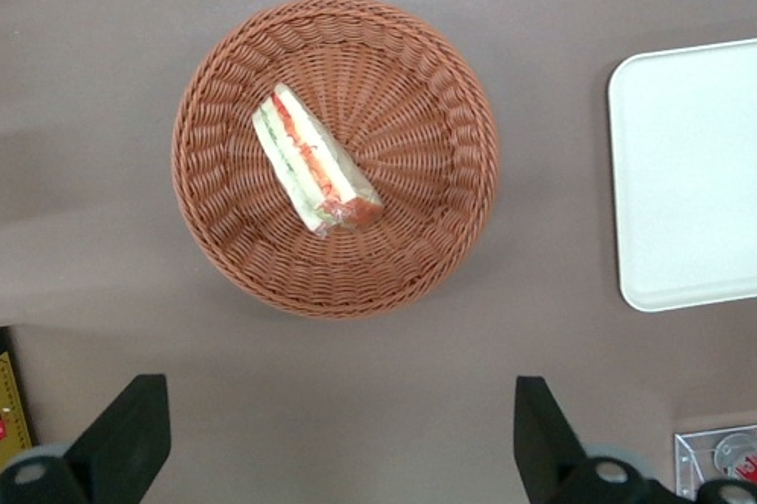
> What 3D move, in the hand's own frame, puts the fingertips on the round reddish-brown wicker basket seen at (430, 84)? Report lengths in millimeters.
right 52 / up 91 / forward 408
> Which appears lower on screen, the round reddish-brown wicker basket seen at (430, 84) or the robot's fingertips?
the robot's fingertips
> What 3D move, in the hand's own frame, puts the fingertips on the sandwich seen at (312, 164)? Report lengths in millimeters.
left 50 / up 24 / forward 329
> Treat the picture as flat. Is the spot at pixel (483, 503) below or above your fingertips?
below
